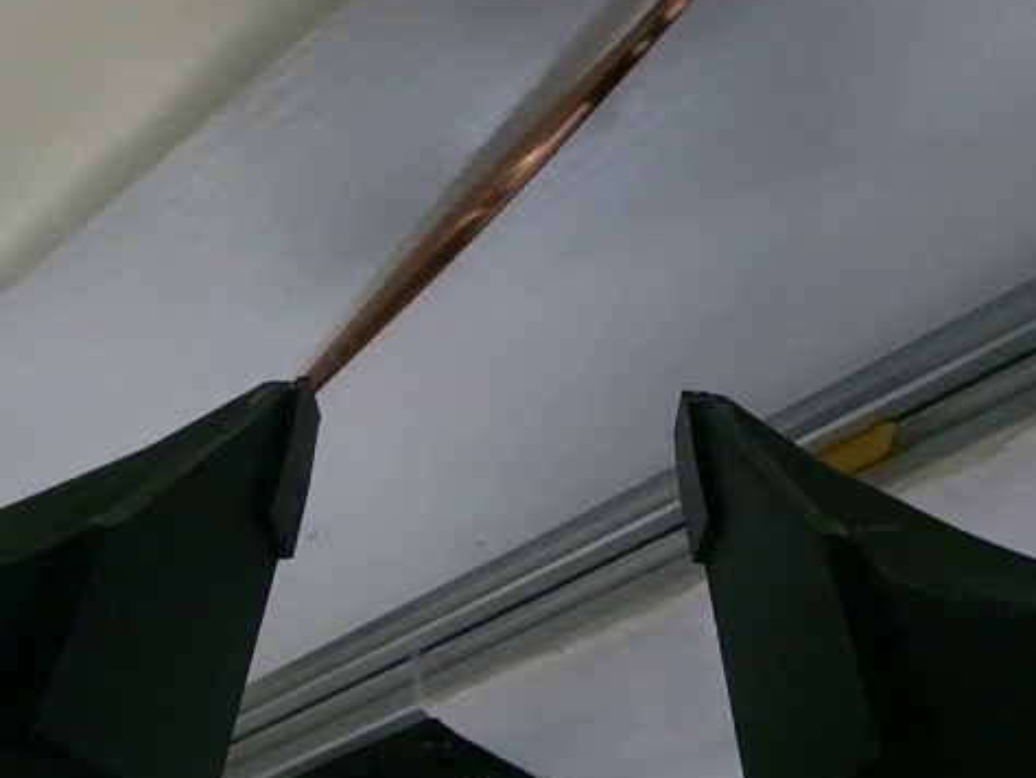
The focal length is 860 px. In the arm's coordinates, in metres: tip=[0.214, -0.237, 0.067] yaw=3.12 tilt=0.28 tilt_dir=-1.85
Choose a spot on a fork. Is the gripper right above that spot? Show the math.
Fork: pixel (547, 127)
Where the gripper would land: (481, 235)
Gap right in the image ≈ 0.014 m
Gap up in the image ≈ 0.027 m
Image right, in the arm's axes = (cos(yaw), sin(yaw)) = (cos(3.12), sin(3.12)) = (-1.000, 0.022)
Image up, in the arm's axes = (-sin(yaw), cos(yaw)) = (-0.022, -1.000)
Move = gap right × image right + gap up × image up = 0.014 × (-1.000, 0.022) + 0.027 × (-0.022, -1.000) = (-0.015, -0.027) m
New position = tip + move = (0.214, -0.237) + (-0.015, -0.027) = (0.199, -0.264) m
Length of the move = √((-0.015)² + (-0.027)²) = 0.031 m
Lined up (within 0.02 m)? 0.031 ≥ 0.02, so no
